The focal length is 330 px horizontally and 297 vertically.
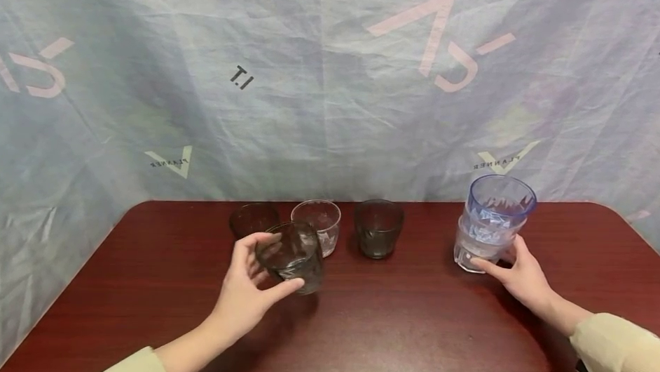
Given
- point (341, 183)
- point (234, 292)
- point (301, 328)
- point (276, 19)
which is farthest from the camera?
point (341, 183)

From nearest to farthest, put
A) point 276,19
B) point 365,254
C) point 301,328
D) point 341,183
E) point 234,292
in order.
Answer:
point 234,292
point 276,19
point 301,328
point 365,254
point 341,183

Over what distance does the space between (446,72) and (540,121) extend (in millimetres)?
214

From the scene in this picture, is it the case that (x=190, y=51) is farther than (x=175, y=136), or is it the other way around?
(x=175, y=136)

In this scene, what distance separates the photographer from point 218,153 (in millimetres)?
612

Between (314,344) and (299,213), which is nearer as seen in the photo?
(314,344)

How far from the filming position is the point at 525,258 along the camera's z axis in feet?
1.636

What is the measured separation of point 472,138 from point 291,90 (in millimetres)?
327

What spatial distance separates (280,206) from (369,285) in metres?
0.212

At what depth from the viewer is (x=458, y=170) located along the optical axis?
639 mm

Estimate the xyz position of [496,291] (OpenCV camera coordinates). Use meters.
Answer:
(0.260, 0.182, 0.525)

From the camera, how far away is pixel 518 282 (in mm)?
476

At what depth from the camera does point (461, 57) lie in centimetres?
45.3

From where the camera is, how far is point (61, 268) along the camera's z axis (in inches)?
21.29

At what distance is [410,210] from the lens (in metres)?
0.686

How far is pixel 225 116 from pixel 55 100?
0.265 m

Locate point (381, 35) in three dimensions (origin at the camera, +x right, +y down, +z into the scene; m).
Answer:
(0.068, -0.225, 0.440)

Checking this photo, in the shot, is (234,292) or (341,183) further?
(341,183)

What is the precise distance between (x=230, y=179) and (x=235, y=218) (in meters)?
0.133

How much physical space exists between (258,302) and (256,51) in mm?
372

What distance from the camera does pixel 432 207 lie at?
68.7cm

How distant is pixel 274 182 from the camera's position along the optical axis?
0.662 m

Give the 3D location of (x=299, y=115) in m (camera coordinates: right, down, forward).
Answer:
(-0.050, -0.126, 0.534)
